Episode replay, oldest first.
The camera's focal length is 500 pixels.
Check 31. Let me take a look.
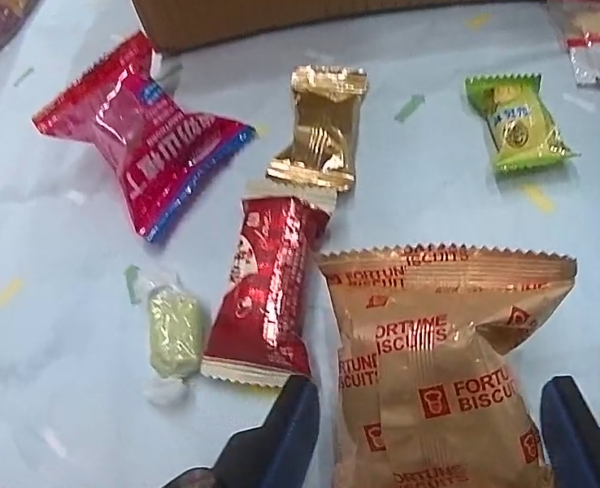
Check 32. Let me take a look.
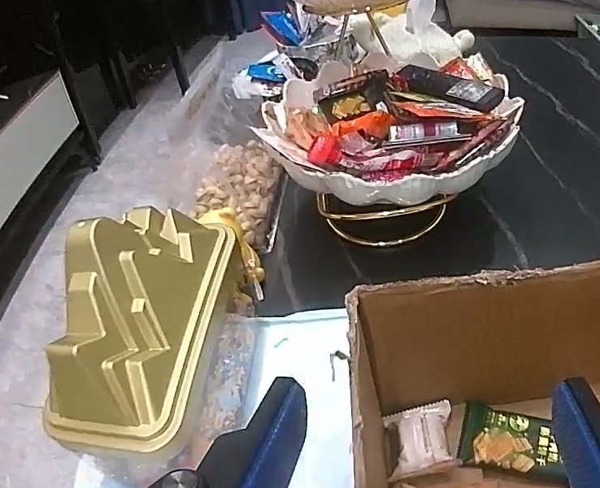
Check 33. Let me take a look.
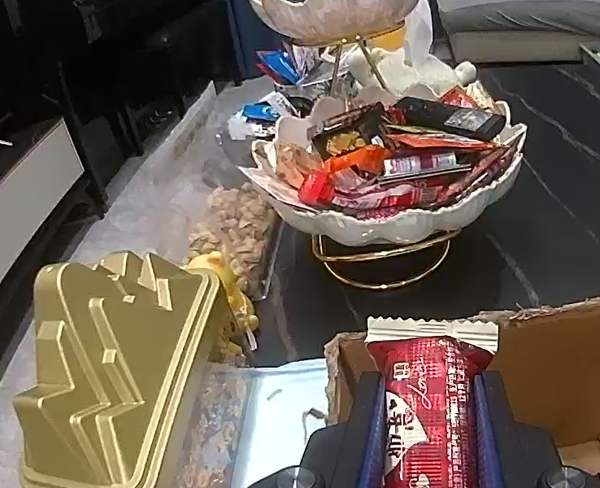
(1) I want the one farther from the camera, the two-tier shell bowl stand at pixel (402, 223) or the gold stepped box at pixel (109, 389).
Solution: the two-tier shell bowl stand
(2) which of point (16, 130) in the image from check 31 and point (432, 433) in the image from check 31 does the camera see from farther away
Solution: point (16, 130) in the image from check 31
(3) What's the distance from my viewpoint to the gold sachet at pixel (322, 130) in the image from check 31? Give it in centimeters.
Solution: 17 centimeters
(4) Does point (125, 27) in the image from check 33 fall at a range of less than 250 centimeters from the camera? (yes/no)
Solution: yes
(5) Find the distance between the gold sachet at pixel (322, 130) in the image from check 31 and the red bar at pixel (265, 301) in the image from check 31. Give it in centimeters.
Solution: 7 centimeters
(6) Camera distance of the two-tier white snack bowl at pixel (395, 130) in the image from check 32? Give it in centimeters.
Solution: 46 centimeters
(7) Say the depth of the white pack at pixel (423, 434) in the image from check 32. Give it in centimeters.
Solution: 31 centimeters
